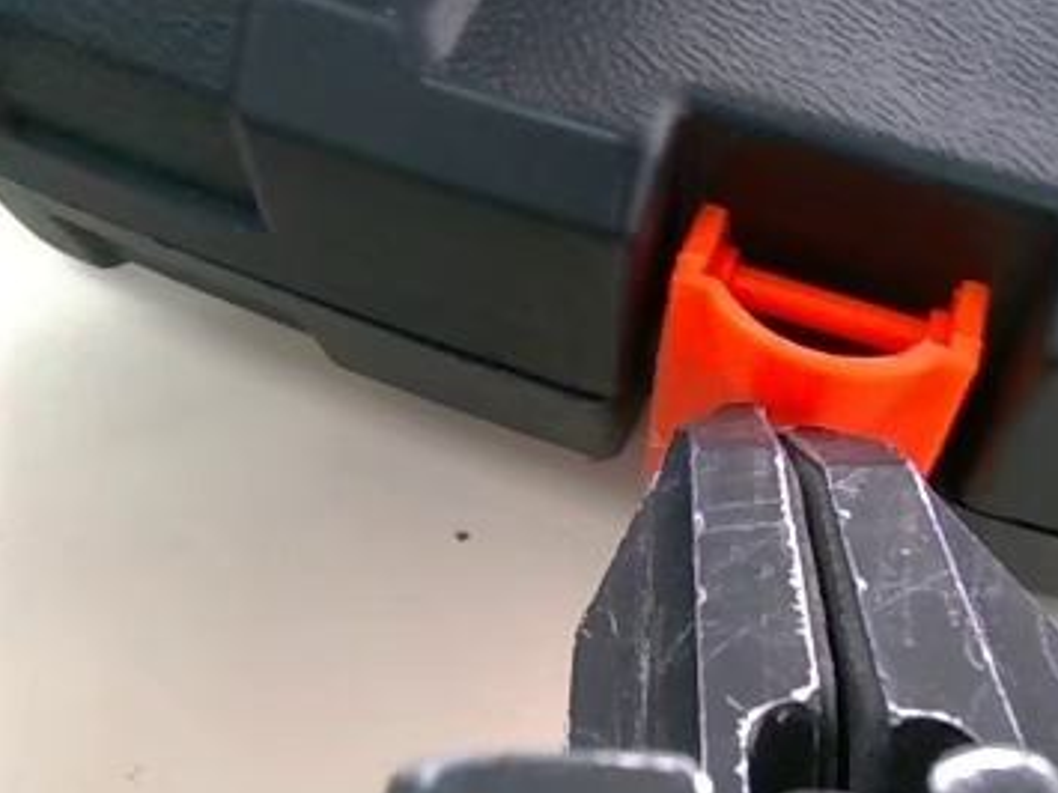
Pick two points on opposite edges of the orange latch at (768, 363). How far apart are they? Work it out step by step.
Actual size ≈ 2.6 cm
Endpoints: (660, 332), (957, 419)
Size in the image = √((957 - 660)² + (419 - 332)²) = 309 px
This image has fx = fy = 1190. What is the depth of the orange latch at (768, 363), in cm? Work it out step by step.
Distance = focal length × actual size / size in the image = 1190 × 2.6 / 309 = 10.0 cm
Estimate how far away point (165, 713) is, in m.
0.135
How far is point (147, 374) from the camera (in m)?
0.154
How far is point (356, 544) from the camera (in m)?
0.145
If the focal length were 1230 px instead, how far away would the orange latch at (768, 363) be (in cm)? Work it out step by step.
Distance = focal length × actual size / size in the image = 1230 × 2.6 / 309 = 10.3 cm
